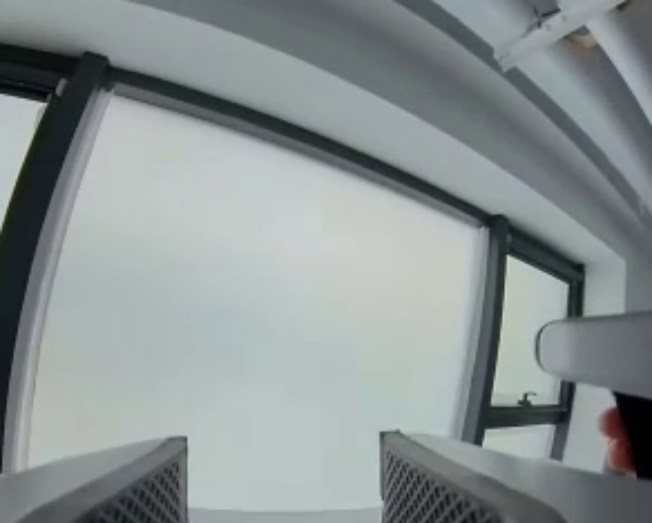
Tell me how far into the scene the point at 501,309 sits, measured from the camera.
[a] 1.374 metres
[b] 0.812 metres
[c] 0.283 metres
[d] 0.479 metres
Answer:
[a]
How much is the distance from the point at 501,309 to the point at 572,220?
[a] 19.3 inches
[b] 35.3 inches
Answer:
[a]
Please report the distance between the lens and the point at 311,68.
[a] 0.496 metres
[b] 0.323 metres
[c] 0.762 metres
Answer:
[c]
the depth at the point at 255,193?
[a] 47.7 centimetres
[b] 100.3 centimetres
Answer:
[b]
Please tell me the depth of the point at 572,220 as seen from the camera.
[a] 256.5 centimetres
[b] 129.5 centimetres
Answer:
[b]
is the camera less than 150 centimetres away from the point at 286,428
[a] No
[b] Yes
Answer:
[b]
